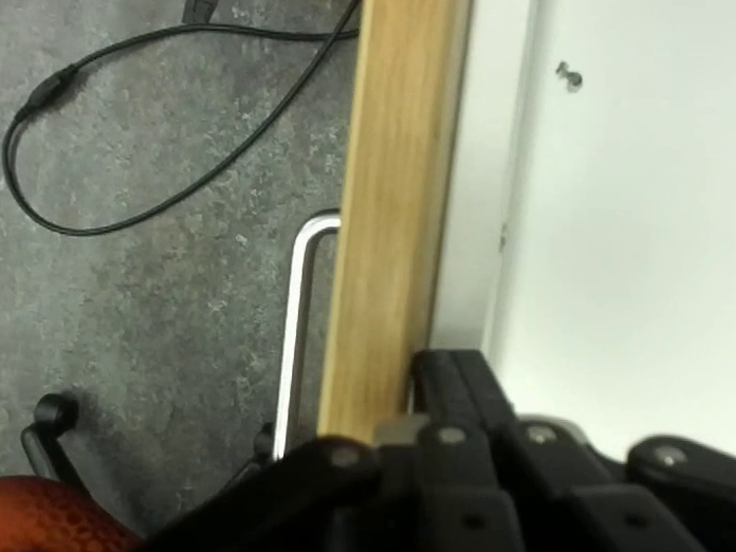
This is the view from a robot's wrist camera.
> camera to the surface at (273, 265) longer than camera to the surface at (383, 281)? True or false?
True
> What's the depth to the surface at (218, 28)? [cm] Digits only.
105.5
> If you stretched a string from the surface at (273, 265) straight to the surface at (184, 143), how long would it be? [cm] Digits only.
21.6
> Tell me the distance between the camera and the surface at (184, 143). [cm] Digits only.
108.9
